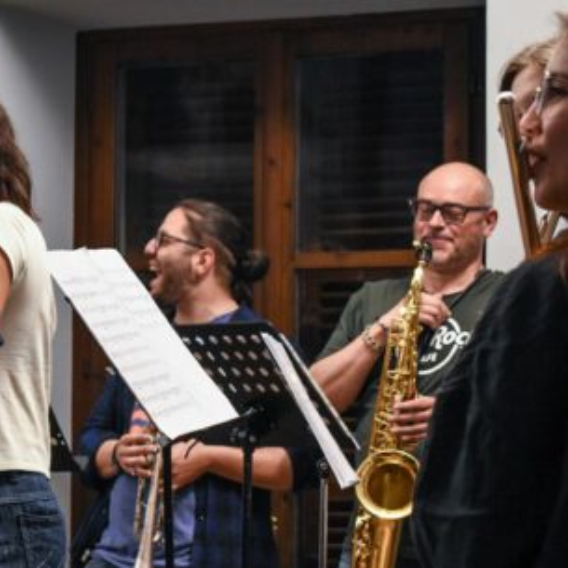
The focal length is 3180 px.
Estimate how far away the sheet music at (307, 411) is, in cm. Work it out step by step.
Edge pixels: (277, 335), (357, 482)
True span ≈ 32.2 cm
Span in pixels = sqrt((357 - 277)^2 + (482 - 335)^2) = 167 px
Distance = focal length * true span / span in pixels = 3180 * 32.2 / 167 = 613.1 cm
